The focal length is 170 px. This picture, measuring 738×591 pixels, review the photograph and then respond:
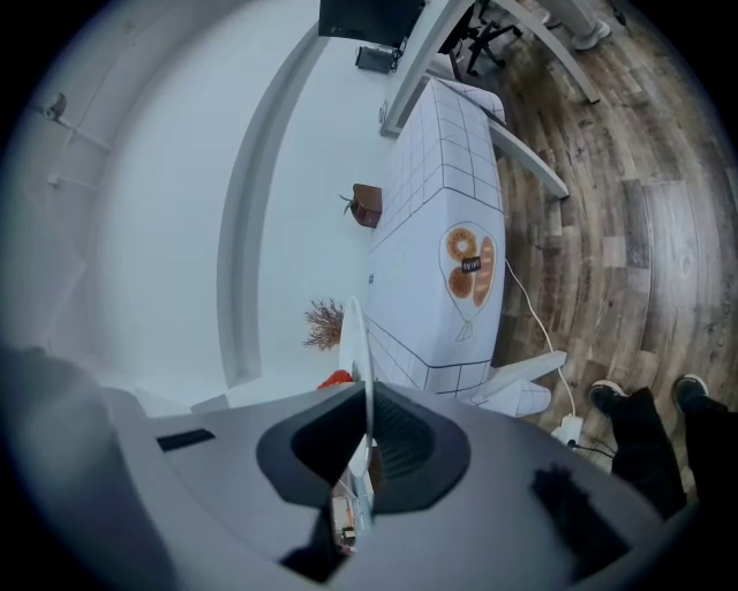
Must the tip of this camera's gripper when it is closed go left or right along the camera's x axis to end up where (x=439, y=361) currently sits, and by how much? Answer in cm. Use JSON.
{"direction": "right", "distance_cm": 11.6}

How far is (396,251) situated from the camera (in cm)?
46.3

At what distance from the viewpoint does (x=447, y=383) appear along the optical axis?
0.26 m

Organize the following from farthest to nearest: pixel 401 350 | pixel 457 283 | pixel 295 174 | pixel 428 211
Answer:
pixel 295 174 → pixel 401 350 → pixel 428 211 → pixel 457 283

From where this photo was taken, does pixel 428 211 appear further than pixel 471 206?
Yes

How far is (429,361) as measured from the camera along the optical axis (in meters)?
0.26

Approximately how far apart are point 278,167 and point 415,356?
3.557ft

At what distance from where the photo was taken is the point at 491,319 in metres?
0.28

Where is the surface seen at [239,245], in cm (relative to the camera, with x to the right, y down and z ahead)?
(-68.7, -25.2, 76.1)

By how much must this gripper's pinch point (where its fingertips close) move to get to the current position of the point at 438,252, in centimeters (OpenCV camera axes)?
(11.3, -11.9, 15.4)

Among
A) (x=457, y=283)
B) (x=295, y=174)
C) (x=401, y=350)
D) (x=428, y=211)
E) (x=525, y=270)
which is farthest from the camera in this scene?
(x=295, y=174)

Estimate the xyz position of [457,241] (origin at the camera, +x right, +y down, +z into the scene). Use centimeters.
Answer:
(13.6, -8.2, 25.4)

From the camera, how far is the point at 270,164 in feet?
2.43

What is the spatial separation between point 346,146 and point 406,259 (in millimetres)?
912

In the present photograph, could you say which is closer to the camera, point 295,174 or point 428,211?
point 428,211

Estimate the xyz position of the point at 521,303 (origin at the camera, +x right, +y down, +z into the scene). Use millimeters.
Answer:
(747, 46, 708)

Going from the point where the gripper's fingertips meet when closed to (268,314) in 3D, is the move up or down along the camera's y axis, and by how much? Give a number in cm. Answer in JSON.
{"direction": "down", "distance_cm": 5.7}

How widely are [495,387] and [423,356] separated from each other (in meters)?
0.22

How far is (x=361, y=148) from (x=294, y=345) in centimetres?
118.9

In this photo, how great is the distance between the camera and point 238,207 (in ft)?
2.35

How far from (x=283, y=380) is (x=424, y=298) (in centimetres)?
97.8

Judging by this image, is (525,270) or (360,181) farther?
(360,181)

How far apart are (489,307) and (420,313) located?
12.6cm

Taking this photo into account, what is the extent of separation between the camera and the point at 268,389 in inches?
30.57

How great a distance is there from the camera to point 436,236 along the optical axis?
0.27m

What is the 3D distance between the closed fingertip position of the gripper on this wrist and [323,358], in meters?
0.92

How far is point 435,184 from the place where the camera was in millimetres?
270
